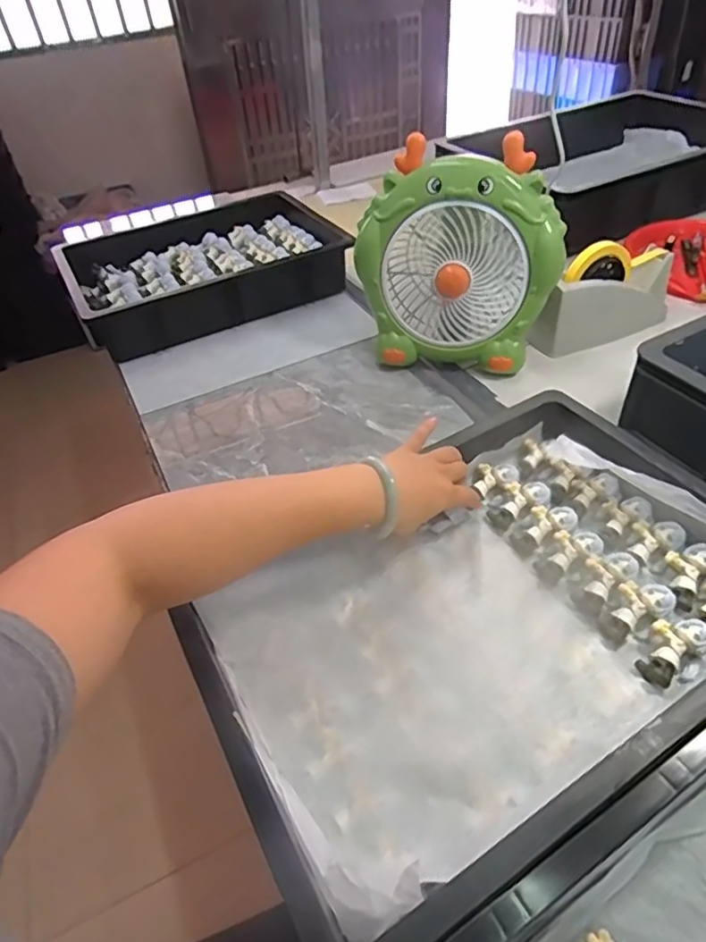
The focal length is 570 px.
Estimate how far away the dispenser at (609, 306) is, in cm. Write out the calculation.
Edges: (530, 329), (669, 278)
True size ~ 21.2 cm
Size in the image = sqrt((669 - 530)**2 + (329 - 278)**2) = 148 px
Distance from the camera = focal length * true size / size in the image = 570 * 21.2 / 148 = 81.6 cm
